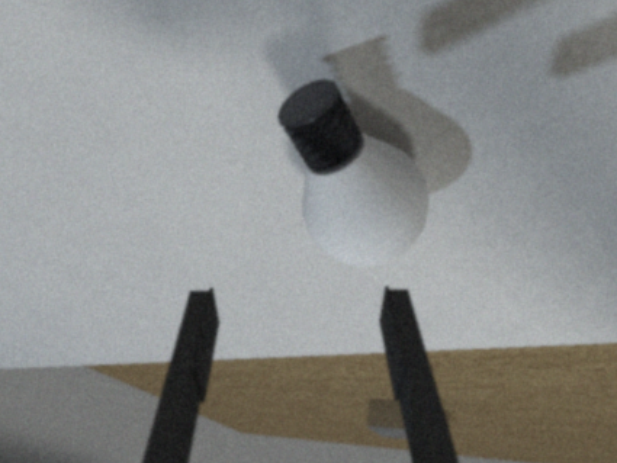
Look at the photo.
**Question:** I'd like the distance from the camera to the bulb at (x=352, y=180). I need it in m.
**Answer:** roughly 0.165 m

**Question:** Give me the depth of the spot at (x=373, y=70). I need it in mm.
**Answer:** roughly 173 mm

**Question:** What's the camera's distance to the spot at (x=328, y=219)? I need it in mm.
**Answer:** roughly 174 mm

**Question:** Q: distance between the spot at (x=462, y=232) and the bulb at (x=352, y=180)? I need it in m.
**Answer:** roughly 0.108 m

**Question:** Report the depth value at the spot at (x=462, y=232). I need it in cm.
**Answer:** roughly 24.3 cm

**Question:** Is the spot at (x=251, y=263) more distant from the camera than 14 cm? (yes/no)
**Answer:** yes

